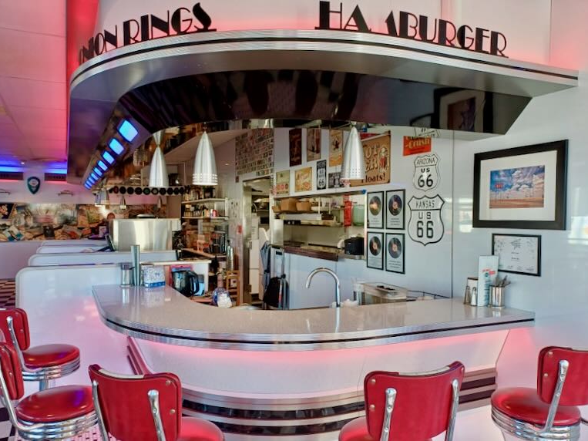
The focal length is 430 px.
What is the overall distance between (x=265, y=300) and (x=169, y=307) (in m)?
4.00

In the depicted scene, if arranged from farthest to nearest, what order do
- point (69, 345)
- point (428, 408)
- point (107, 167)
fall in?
point (107, 167), point (69, 345), point (428, 408)

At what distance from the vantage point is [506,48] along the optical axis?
279 cm

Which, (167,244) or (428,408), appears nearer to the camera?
(428,408)

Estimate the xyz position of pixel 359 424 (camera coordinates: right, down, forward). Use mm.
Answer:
(302, 940, 1983)

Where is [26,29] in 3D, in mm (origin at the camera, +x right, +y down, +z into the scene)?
(-1781, -1270, 2837)

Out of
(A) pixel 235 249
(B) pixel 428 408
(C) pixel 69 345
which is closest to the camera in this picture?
(B) pixel 428 408

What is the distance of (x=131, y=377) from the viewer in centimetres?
161

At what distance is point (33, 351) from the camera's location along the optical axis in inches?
109

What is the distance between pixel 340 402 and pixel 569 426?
1123 millimetres

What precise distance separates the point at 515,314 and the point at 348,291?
2.22 m

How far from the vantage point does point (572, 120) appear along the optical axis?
2.67m

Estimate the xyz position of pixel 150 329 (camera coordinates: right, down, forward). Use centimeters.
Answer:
(-77, 59, 229)

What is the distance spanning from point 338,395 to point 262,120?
1652mm

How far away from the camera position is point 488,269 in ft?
9.97

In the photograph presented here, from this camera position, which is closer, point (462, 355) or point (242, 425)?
point (242, 425)

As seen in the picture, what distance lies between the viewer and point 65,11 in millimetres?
2653

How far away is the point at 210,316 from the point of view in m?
2.54

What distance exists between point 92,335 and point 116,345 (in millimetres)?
227

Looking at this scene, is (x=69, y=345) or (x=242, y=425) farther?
(x=69, y=345)

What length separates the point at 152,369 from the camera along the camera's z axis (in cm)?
278

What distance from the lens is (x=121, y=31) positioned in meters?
2.33

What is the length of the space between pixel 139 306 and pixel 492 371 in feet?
8.25
